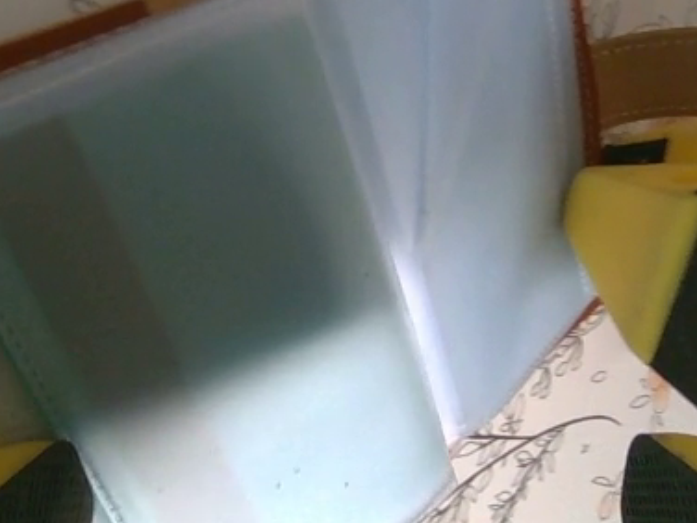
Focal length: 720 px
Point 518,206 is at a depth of 14.8 centimetres.
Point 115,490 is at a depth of 10.0 centimetres.
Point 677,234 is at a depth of 12.8 centimetres.
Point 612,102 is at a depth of 16.4 centimetres.
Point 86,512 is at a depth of 9.9 centimetres.
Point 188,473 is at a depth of 10.7 centimetres.
